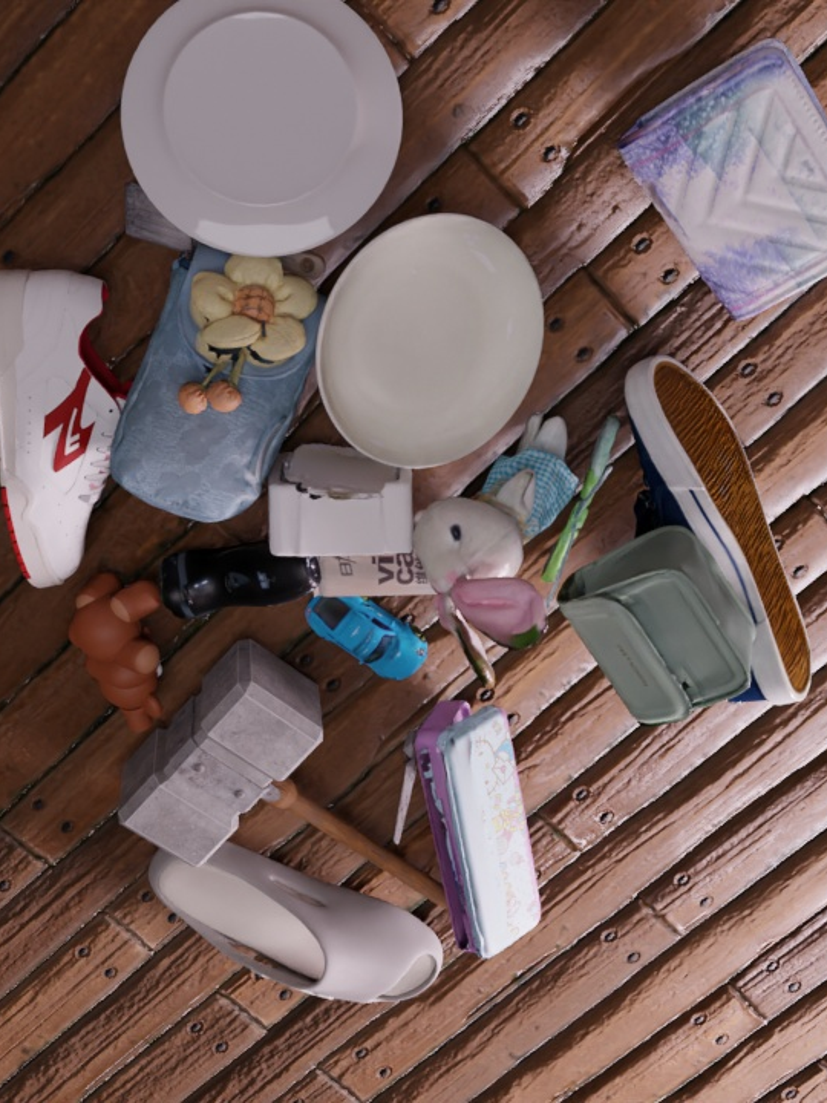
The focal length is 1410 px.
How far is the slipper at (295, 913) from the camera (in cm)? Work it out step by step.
Edge pixels: (148, 871), (436, 980)
Actual size across the line of sight ~ 25.9 cm
Apparent size = sqrt((436 - 148)**2 + (980 - 871)**2) = 308 px
Distance from the camera = focal length * actual size / apparent size = 1410 * 25.9 / 308 = 118.6 cm
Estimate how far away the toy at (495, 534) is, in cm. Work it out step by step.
Edge pixels: (560, 417), (486, 686)
Actual size across the line of sight ~ 19.9 cm
Apparent size = sqrt((560 - 486)**2 + (686 - 417)**2) = 279 px
Distance from the camera = focal length * actual size / apparent size = 1410 * 19.9 / 279 = 100.6 cm
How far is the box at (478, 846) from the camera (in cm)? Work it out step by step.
Edge pixels: (454, 701), (503, 950)
Actual size across the line of sight ~ 20.6 cm
Apparent size = sqrt((503 - 454)**2 + (950 - 701)**2) = 254 px
Distance from the camera = focal length * actual size / apparent size = 1410 * 20.6 / 254 = 114.4 cm
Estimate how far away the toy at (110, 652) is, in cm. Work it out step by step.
Edge pixels: (134, 581), (135, 731)
Actual size across the line of sight ~ 11.8 cm
Apparent size = sqrt((135 - 134)**2 + (731 - 581)**2) = 150 px
Distance from the camera = focal length * actual size / apparent size = 1410 * 11.8 / 150 = 110.9 cm
